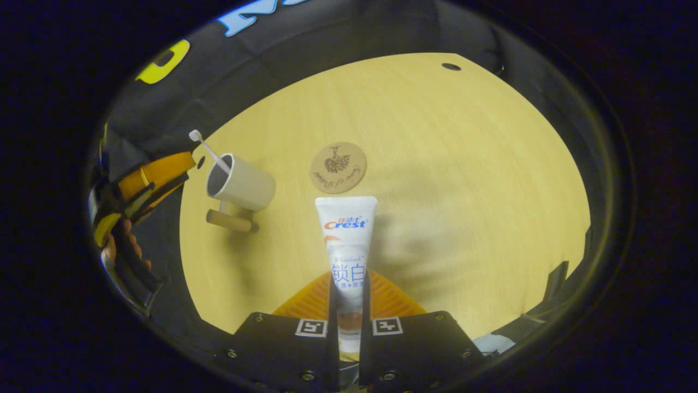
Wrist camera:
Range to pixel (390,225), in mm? About 217 millimeters.
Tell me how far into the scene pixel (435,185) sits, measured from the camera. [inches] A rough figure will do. 8 inches, roughly.
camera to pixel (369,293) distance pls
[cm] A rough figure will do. The camera is 11 centimeters from pixel (369,293).
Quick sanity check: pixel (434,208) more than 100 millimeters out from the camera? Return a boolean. true
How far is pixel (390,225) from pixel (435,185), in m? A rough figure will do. Best guess: 0.09 meters.
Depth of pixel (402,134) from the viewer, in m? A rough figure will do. Estimated at 0.25 meters.
